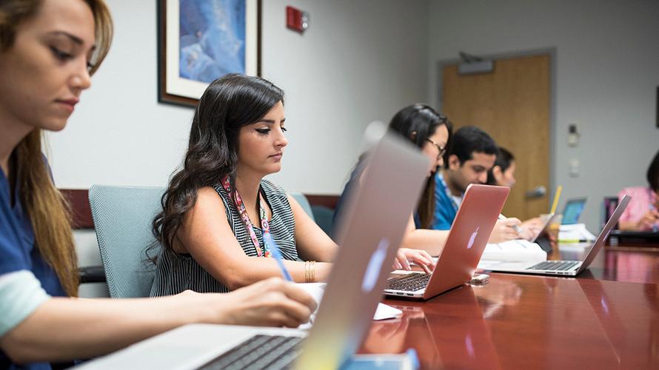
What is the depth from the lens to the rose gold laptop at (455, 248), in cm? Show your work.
Edge pixels: (507, 188), (409, 299)
Real span across the line of sight: about 29.9 cm
Span in the image = sqrt((507 - 409)^2 + (299 - 188)^2) = 148 px
Focal length: about 570 px
Distance = focal length * real span / span in the image = 570 * 29.9 / 148 = 115.2 cm
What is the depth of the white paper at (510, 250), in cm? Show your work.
Edge pixels: (483, 252), (546, 252)
Real span across the line of sight: about 19.1 cm
Span in the image = 546 - 483 = 63 px
Distance = focal length * real span / span in the image = 570 * 19.1 / 63 = 172.8 cm
